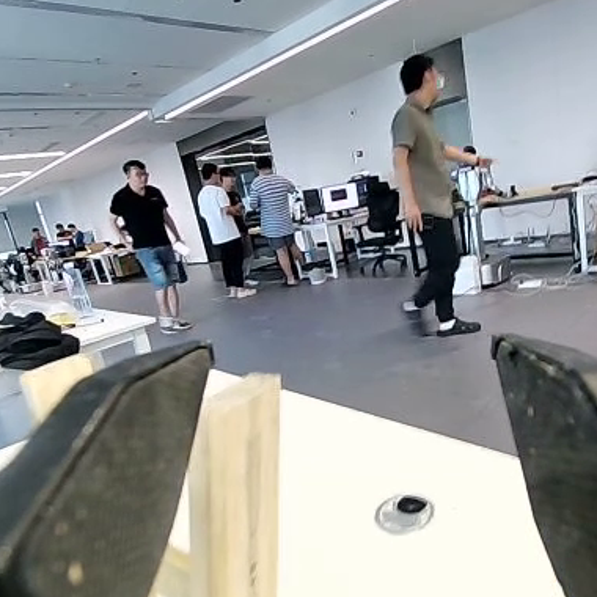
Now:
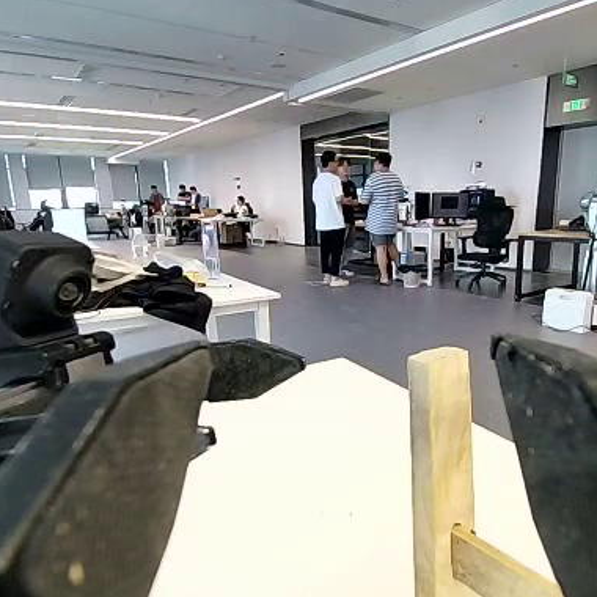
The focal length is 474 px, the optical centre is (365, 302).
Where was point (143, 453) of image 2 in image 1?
on the gripper
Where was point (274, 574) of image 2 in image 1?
hidden
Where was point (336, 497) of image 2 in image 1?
hidden
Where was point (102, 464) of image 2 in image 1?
on the gripper
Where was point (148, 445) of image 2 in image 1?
on the gripper
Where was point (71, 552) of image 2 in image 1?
on the gripper
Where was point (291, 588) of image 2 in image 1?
hidden
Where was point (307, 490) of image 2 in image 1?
hidden
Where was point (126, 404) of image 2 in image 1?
on the gripper
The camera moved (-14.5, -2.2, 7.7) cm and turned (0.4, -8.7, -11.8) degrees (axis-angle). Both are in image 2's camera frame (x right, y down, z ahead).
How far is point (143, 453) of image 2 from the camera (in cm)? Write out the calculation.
Same point in image 1: it moves with the camera, so can't triangulate
Depth ≈ 7.4 cm
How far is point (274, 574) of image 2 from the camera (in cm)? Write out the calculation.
Same point in image 1: hidden, so can't triangulate
Depth ≈ 37.9 cm
